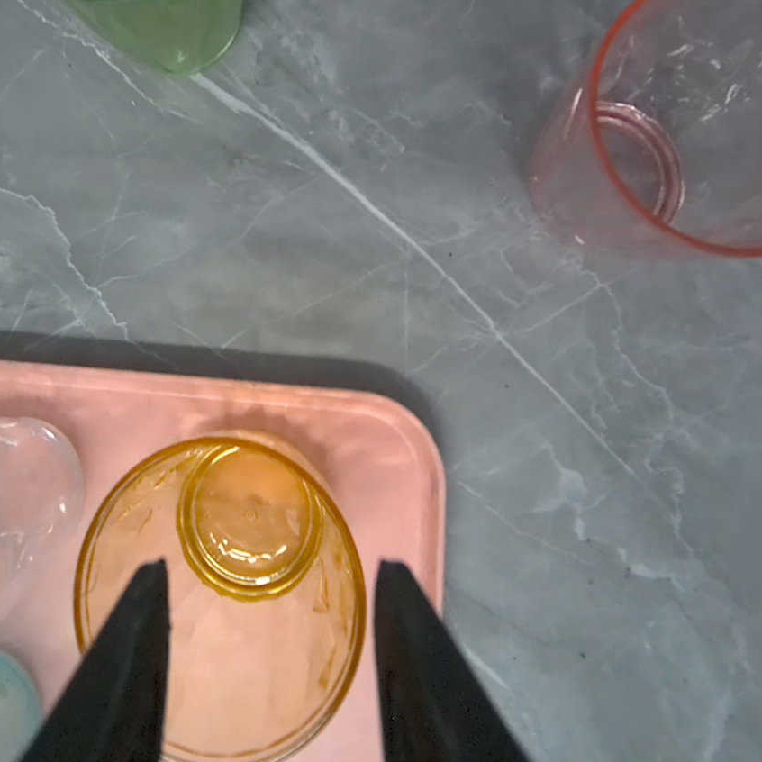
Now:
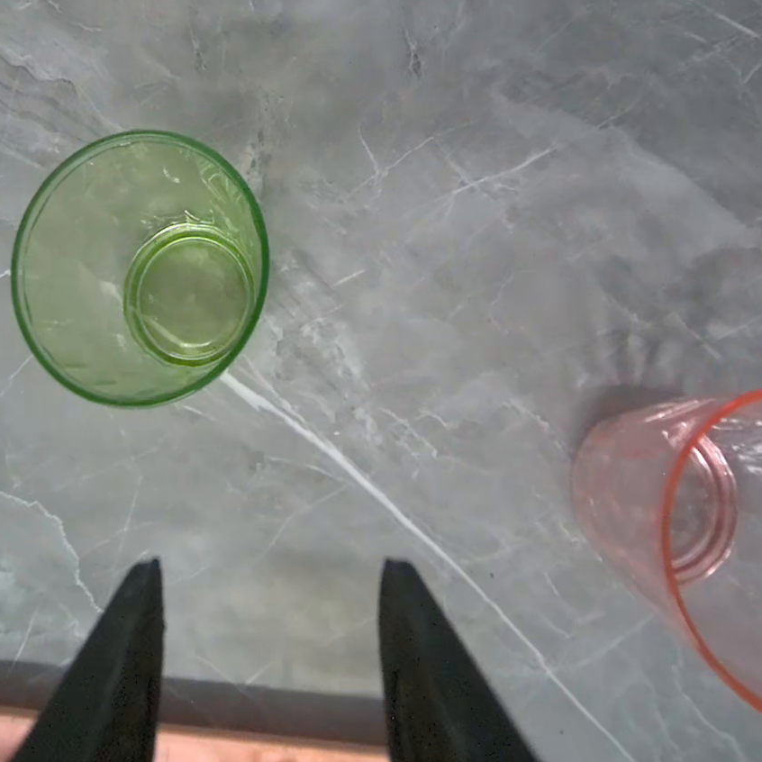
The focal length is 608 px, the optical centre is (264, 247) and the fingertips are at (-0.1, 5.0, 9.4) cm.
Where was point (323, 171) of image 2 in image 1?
out of view
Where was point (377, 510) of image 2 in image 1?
[347, 199]
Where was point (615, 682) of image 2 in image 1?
[559, 344]
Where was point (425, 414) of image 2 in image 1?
[395, 115]
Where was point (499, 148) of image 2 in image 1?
out of view
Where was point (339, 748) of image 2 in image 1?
[303, 390]
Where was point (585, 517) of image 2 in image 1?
[540, 198]
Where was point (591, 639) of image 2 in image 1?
[539, 307]
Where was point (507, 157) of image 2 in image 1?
out of view
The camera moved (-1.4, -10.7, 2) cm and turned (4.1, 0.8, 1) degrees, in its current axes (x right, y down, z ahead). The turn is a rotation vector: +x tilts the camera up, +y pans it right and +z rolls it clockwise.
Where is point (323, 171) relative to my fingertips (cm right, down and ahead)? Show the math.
Same point in image 1: out of view, so can't triangulate
Depth by eye ≈ 28.8 cm
Right of the camera ≈ 2.8 cm
Down from the camera ≈ -3.4 cm
From the fingertips = (right, down, depth) - fingertips = (2.8, -3.4, 28.8) - (-0.1, 5.0, 9.4) = (2.9, -8.4, 19.4) cm
If I closed now, would that point be between the fingertips? no
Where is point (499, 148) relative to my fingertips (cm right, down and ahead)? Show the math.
Same point in image 1: out of view, so can't triangulate
Depth by eye ≈ 28.4 cm
Right of the camera ≈ 10.9 cm
Down from the camera ≈ -4.4 cm
From the fingertips = (right, down, depth) - fingertips = (10.9, -4.4, 28.4) - (-0.1, 5.0, 9.4) = (11.0, -9.4, 19.0) cm
If I closed now, would that point be between the fingertips? no
